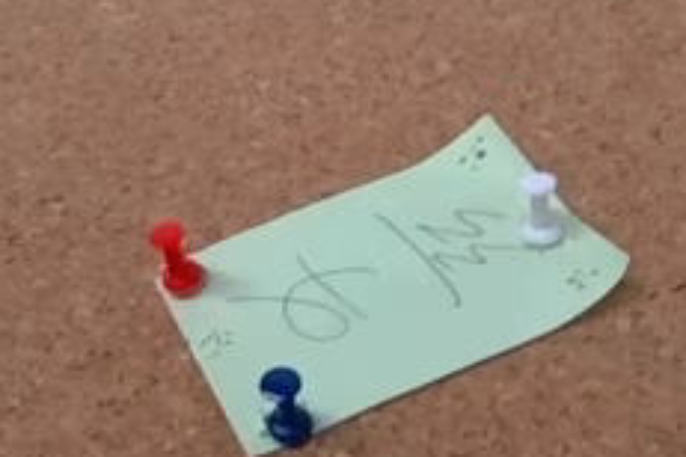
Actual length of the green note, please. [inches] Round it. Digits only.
3
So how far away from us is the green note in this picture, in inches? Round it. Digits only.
8
